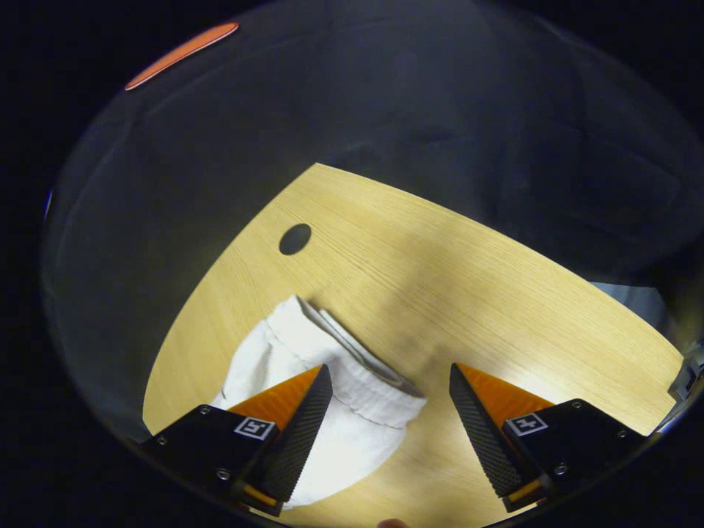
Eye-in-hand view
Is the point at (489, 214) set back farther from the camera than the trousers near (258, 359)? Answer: Yes
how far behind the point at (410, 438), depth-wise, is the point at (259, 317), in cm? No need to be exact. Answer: 13
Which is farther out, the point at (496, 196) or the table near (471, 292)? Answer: point at (496, 196)
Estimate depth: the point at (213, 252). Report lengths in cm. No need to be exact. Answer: 38
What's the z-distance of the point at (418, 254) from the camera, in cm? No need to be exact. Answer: 23
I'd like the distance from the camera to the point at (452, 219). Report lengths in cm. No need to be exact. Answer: 23
